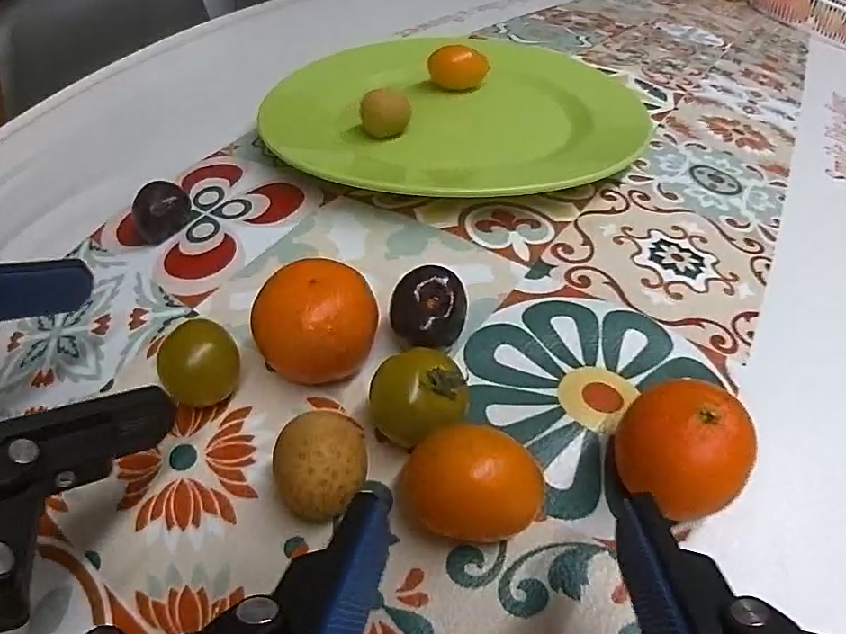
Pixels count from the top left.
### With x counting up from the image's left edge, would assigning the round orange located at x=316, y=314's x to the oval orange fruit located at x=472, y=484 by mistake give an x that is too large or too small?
too small

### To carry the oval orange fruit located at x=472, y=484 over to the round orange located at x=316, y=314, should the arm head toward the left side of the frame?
yes

